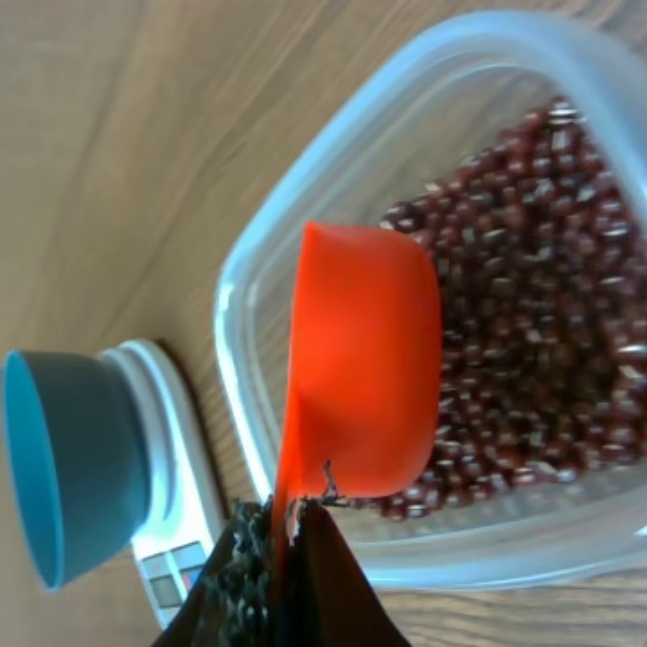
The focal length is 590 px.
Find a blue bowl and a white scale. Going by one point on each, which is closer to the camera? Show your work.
Blue bowl: at (72, 430), depth: about 35.1 cm
White scale: at (171, 541), depth: about 41.7 cm
Comparison: 35.1 < 41.7
Answer: blue bowl
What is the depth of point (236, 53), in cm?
32.6
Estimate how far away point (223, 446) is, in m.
0.386
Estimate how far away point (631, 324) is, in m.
0.133
